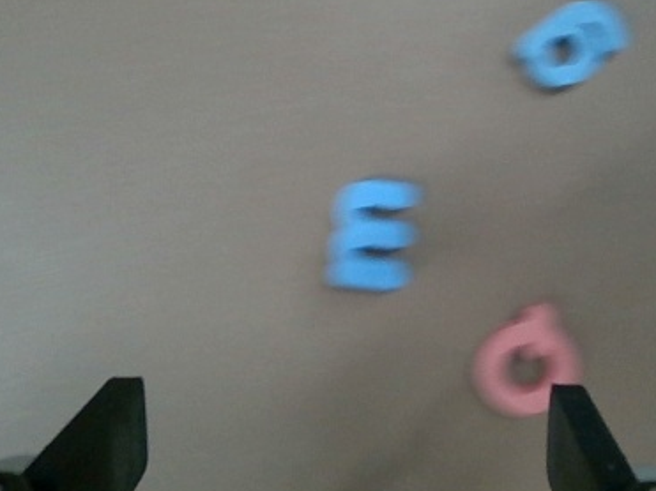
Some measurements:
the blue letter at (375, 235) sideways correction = right by 0.5 centimeters
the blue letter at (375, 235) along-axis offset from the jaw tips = 7.1 centimeters
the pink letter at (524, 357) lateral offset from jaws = right by 5.8 centimeters
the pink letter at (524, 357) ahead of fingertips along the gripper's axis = 7.8 centimeters
